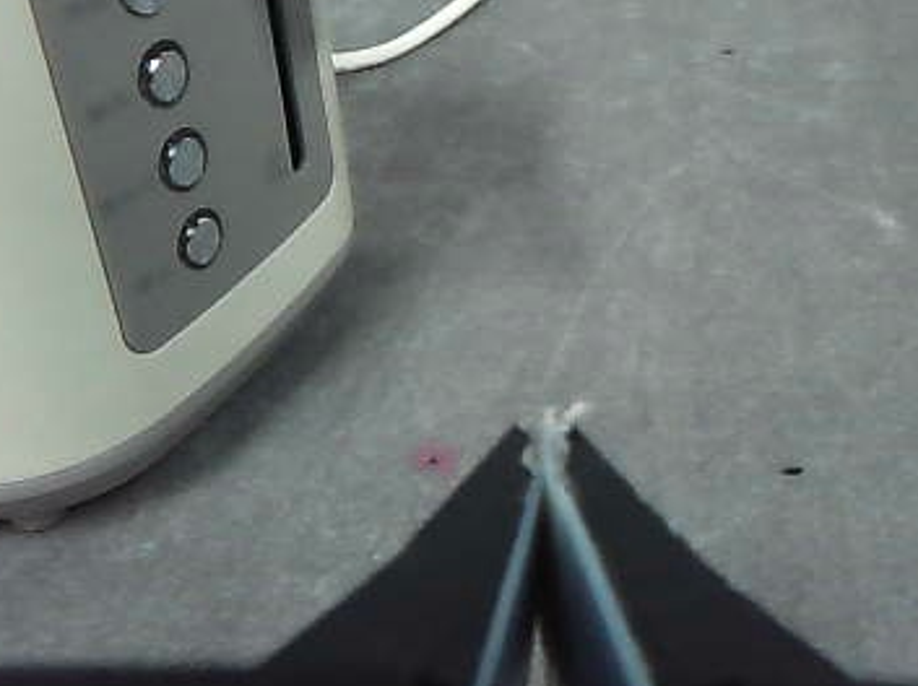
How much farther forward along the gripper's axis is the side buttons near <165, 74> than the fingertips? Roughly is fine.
12 centimeters.
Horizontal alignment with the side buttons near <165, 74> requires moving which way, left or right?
Left.
